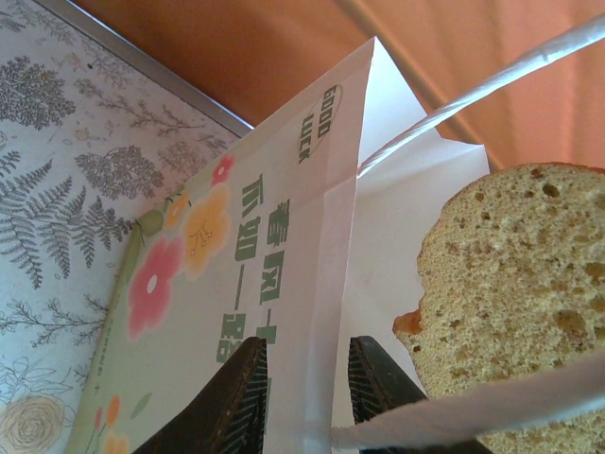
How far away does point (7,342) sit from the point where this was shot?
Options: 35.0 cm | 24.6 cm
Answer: 24.6 cm
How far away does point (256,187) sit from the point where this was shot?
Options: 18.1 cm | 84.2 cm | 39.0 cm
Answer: 18.1 cm
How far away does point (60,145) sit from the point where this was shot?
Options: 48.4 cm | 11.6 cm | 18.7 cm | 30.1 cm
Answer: 30.1 cm
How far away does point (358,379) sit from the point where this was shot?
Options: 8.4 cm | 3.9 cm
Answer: 8.4 cm
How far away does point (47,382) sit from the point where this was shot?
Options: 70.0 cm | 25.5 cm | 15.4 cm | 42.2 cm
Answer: 25.5 cm
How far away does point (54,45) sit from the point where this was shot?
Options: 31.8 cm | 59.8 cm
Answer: 31.8 cm
